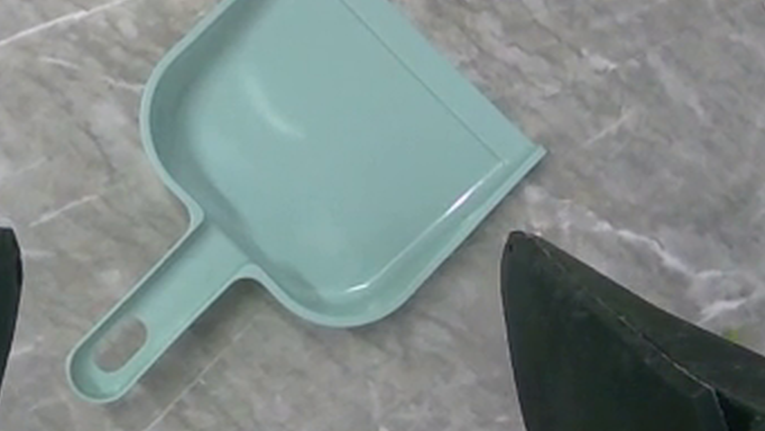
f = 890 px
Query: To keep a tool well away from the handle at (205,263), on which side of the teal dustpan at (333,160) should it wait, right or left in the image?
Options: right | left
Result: right
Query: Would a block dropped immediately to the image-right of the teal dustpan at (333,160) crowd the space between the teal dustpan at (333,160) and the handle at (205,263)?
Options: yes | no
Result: no
